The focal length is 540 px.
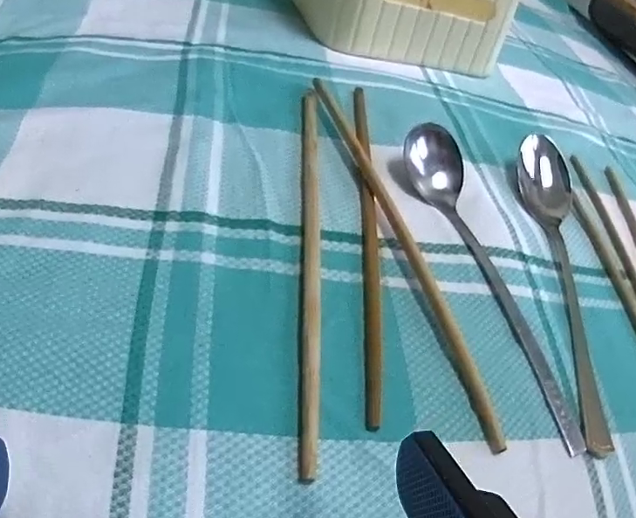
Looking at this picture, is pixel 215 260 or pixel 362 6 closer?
pixel 215 260

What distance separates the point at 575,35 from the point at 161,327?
727mm

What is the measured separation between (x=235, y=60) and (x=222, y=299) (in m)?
0.20

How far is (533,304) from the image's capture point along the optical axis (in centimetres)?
24.2

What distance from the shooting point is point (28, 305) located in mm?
172

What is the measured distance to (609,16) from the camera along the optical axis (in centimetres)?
68.2

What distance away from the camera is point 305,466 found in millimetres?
157

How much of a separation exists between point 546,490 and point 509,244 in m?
0.13

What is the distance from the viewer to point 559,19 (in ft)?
2.28

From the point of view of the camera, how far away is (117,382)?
0.531 feet

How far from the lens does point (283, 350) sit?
7.42 inches

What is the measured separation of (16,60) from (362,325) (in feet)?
0.87

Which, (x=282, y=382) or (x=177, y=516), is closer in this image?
(x=177, y=516)

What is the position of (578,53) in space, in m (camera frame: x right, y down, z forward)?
(0.341, -0.255, 0.592)

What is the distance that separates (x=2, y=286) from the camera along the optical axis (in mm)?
174

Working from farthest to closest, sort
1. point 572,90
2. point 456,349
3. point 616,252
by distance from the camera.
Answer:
1. point 572,90
2. point 616,252
3. point 456,349

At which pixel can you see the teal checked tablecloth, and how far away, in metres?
(28, 254), 0.188 metres

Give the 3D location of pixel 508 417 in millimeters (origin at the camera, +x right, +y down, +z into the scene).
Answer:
(76, 59, 193)
